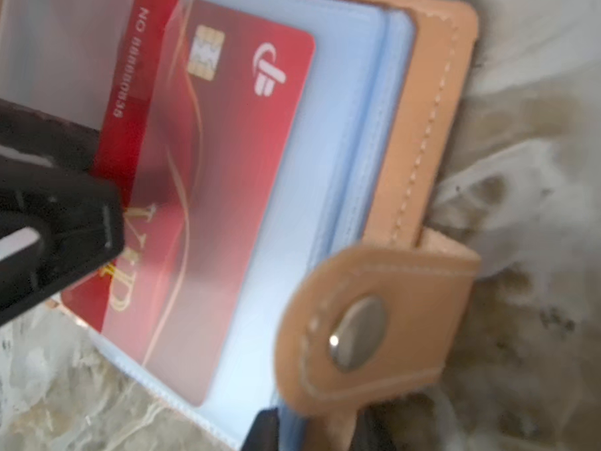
depth from camera for the point at (65, 232) Answer: 0.092 metres
Identify the one closer to the camera: the point at (46, 36) or the point at (453, 114). Answer: the point at (453, 114)
Is it the point at (57, 428) or the open tan leather card holder at (428, 114) that's closer to the camera? Answer: the open tan leather card holder at (428, 114)
Tell me how far into the scene the point at (281, 189) sits, measured from the camera. Answer: 0.096 metres
the depth at the point at (239, 20)? Answer: 0.098 metres
Estimate the distance between the camera and the point at (502, 187). Answer: 0.084 metres
How far apart, point to point, are the point at (65, 232) and the open tan leather card holder at (428, 114)? Answer: 0.075 metres
